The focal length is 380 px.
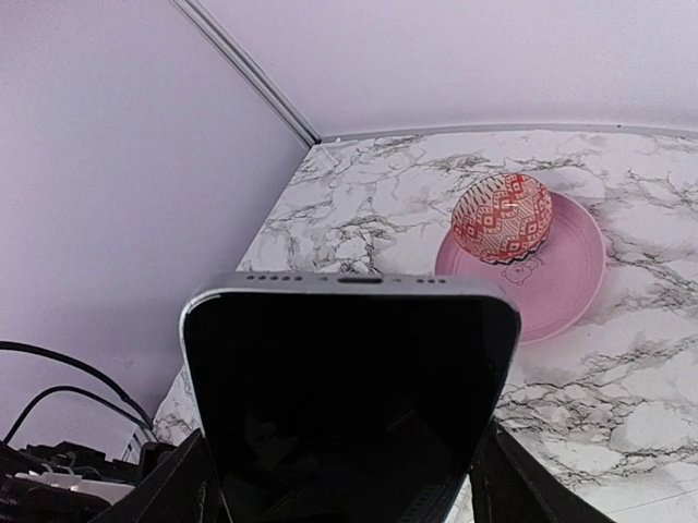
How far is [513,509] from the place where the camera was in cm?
6.6

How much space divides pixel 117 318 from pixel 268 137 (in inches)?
19.67

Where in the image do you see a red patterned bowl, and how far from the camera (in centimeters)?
(502,217), 42.4 centimeters

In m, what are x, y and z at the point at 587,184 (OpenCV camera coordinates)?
(0.307, -0.092, 0.392)

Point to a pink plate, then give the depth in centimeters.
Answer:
[567,278], 35.0 centimeters

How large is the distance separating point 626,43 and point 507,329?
47.6 centimetres

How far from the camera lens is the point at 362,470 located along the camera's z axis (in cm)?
8.6

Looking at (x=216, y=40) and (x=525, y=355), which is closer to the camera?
(x=525, y=355)

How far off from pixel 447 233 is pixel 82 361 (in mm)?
658

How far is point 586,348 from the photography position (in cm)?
30.7

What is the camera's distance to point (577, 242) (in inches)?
14.18

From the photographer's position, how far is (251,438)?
0.265ft

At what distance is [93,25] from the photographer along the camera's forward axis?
49.6cm

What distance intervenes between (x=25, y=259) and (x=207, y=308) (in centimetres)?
65.8

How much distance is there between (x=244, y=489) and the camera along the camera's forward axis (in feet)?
0.286

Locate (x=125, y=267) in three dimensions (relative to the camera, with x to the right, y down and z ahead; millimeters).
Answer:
(-396, 16, 621)

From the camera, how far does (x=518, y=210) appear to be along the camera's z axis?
412mm

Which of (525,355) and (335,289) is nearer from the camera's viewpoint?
(335,289)

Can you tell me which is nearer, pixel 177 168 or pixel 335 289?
pixel 335 289
